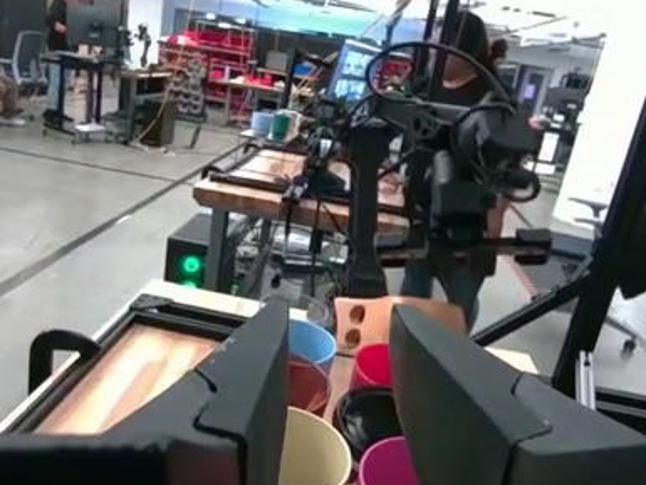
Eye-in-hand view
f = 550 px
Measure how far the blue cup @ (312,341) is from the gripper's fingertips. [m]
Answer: around 0.371 m
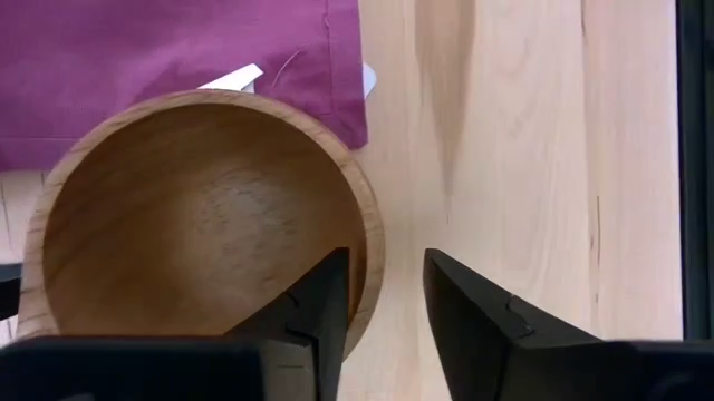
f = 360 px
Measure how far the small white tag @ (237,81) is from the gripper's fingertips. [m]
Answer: around 0.096 m
